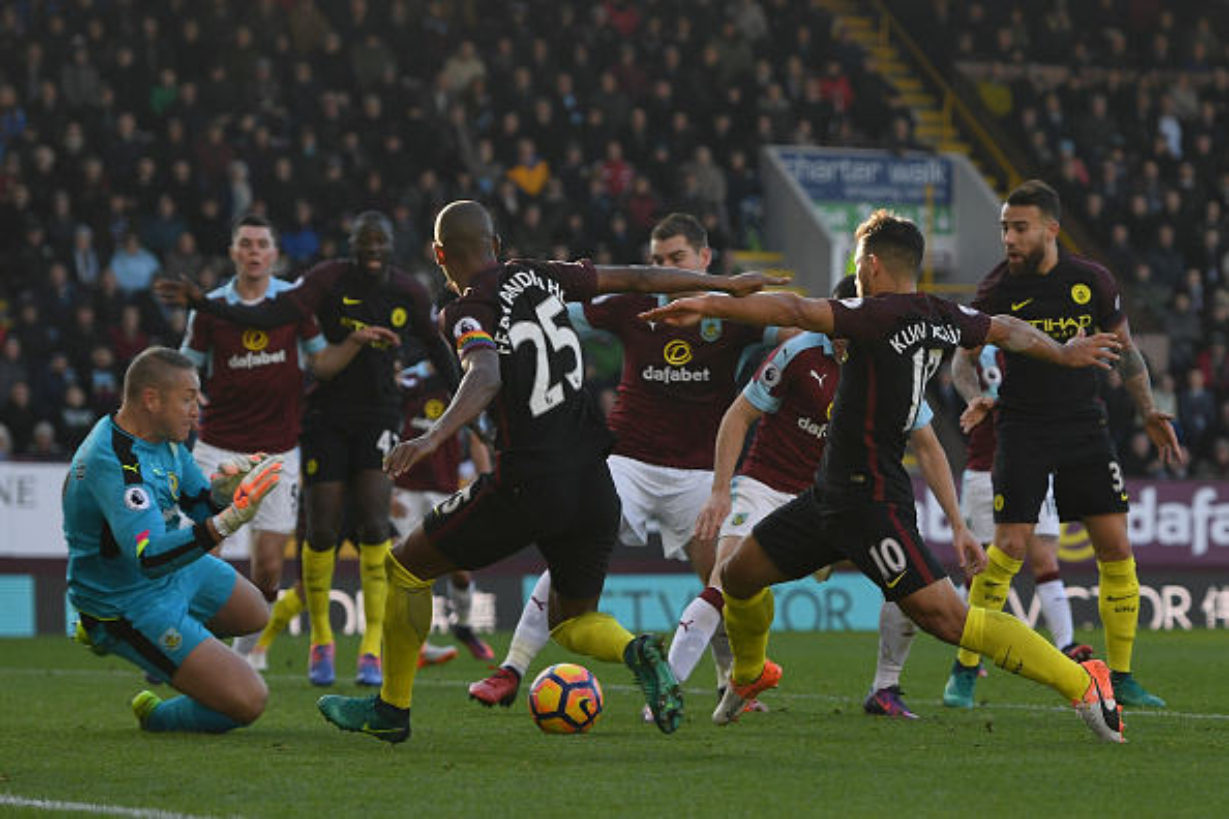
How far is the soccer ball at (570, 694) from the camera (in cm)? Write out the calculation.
Edges: (527, 698), (603, 698)
Actual span ≈ 31.1 cm
Span in pixels = 603 − 527 = 76 px
Focal length ≈ 3670 px
Depth = focal length × actual span ÷ span in pixels = 3670 × 31.1 ÷ 76 = 1501.8 cm
